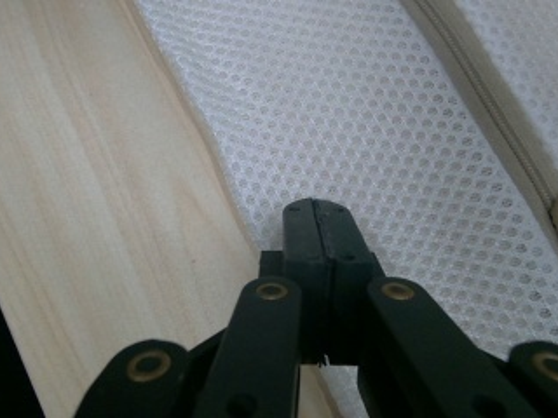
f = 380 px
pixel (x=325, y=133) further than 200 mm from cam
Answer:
no
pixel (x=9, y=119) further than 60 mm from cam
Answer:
yes
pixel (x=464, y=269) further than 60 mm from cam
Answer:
yes
